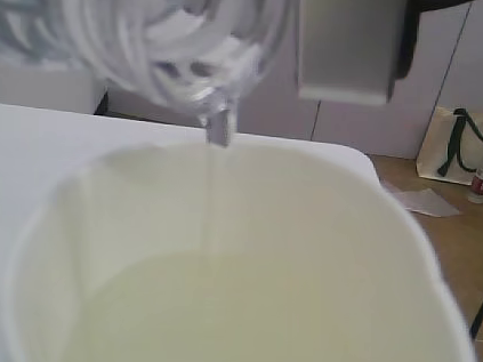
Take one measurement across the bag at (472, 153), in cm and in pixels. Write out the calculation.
True span: about 25.6 cm
Edge pixels: (467, 184), (479, 114)
Span in pixels = sqrt((479 - 467)^2 + (184 - 114)^2) = 71 px
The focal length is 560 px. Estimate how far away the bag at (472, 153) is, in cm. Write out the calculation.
Depth = focal length * true span / span in pixels = 560 * 25.6 / 71 = 201.9 cm
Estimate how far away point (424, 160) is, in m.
2.15
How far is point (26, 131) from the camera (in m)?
0.46
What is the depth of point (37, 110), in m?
0.50
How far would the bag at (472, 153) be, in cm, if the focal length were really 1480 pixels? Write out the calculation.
Depth = focal length * true span / span in pixels = 1480 * 25.6 / 71 = 533.6 cm
